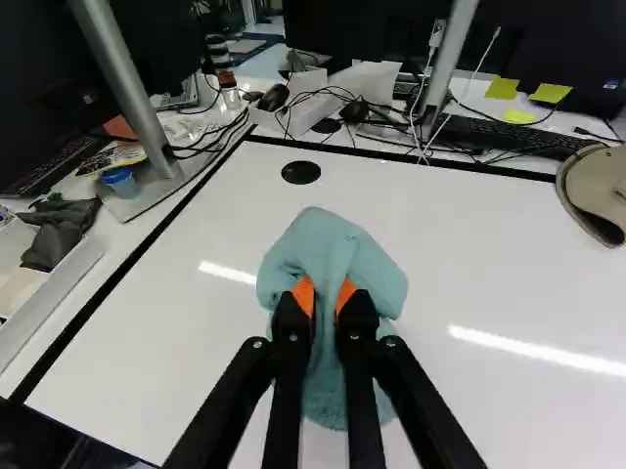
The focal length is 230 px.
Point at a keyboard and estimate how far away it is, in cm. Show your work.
Location: (468, 132)
Edges: (443, 128), (580, 148)
Span in pixels = √((580 − 443)² + (148 − 128)²) = 138 px
Actual span ≈ 32.3 cm
Distance from the camera = focal length × actual span ÷ span in pixels = 230 × 32.3 ÷ 138 = 53.8 cm
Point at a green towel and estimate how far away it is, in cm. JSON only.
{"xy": [323, 246], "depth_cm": 15.3}
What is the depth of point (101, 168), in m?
0.497
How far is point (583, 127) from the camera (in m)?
0.657
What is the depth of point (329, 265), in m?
0.144
